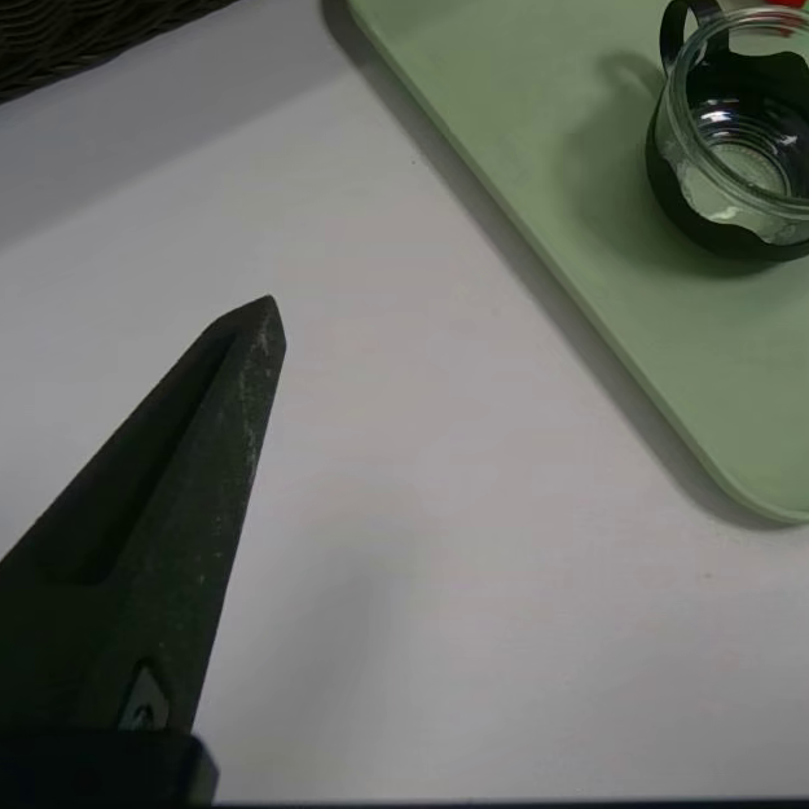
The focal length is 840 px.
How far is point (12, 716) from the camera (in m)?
0.061
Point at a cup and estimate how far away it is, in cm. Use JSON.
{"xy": [775, 132], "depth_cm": 29.1}
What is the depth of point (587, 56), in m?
0.313
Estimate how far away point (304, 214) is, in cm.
27.6
